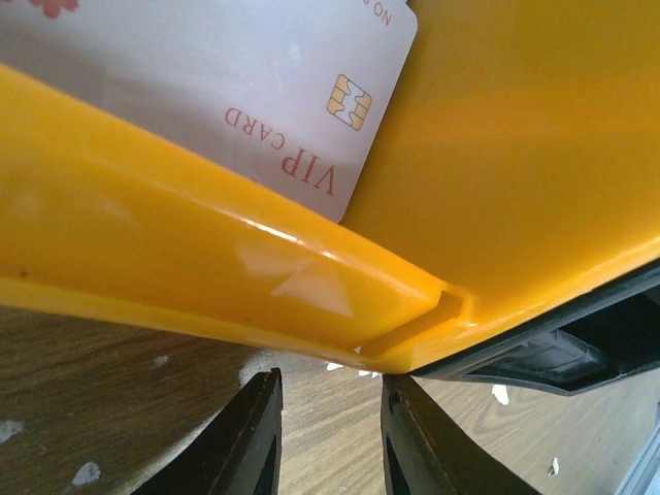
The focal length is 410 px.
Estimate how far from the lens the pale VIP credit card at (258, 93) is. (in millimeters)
78
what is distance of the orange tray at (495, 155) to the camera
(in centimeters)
7.6
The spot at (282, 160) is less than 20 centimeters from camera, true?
Yes.
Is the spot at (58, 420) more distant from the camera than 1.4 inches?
Yes.
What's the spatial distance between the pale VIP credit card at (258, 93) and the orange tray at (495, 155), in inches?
1.8
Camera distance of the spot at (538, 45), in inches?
3.0
